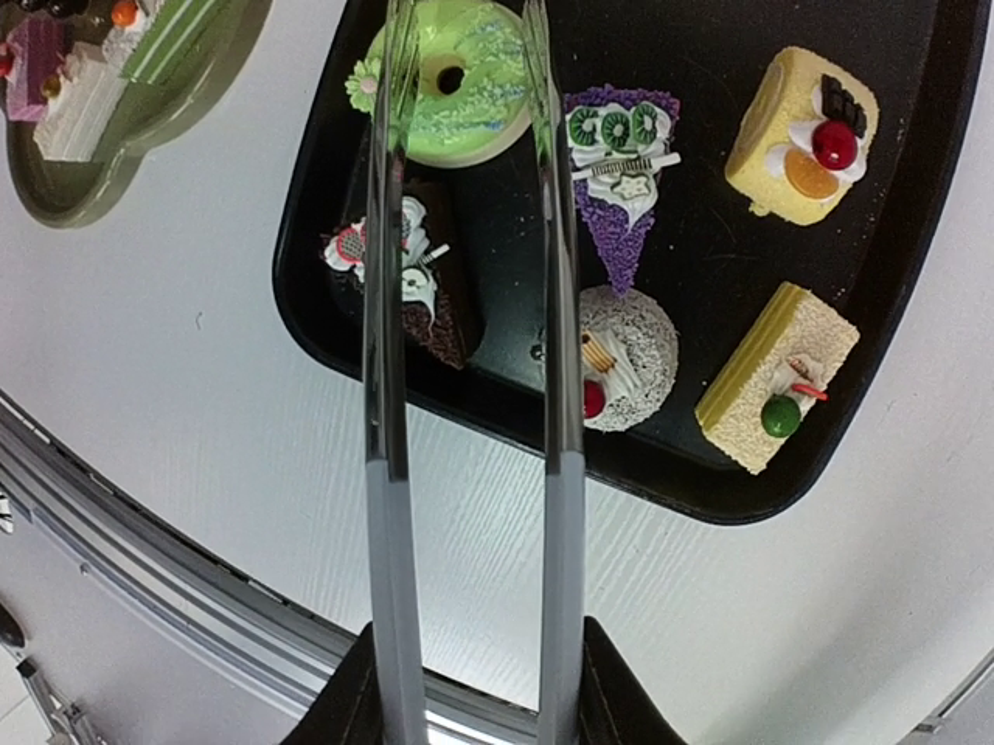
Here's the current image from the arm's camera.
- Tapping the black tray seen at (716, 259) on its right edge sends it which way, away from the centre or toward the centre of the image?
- toward the centre
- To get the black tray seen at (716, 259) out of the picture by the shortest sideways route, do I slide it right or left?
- right
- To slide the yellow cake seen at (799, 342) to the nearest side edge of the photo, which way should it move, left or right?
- right
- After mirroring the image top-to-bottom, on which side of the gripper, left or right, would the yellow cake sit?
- right
